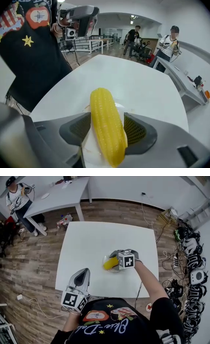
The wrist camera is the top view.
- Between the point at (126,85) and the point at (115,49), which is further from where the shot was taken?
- The point at (115,49) is further.
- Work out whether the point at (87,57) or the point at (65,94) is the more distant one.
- The point at (87,57) is further.
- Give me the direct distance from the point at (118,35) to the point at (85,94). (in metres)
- Just about 5.914m.
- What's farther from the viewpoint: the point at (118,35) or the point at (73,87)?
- Farther: the point at (118,35)
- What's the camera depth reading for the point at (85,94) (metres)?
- 0.201m.
